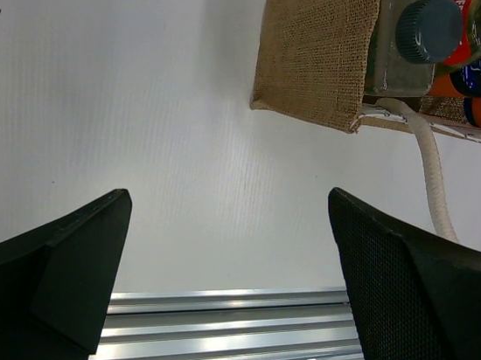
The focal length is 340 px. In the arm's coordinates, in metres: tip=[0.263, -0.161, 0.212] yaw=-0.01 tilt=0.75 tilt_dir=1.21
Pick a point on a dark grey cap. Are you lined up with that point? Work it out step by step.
Dark grey cap: pixel (430, 24)
Where the gripper would land if lowered straight down: (166, 139)
Gap right in the image: about 0.118 m
Gap up in the image: about 0.080 m
Image right, in the arm's axes = (cos(yaw), sin(yaw)) = (cos(-0.01), sin(-0.01)) = (1.000, -0.010)
Image up, in the arm's axes = (-sin(yaw), cos(yaw)) = (0.010, 1.000)
Move = gap right * image right + gap up * image up = 0.118 * (1.000, -0.010) + 0.080 * (0.010, 1.000) = (0.119, 0.079) m
Target = tip + move = (0.263, -0.161) + (0.119, 0.079) = (0.382, -0.082) m
Distance to move = sqrt(0.119^2 + 0.079^2) = 0.143 m
Lined up (within 0.02 m)? 0.143 >= 0.02, so no
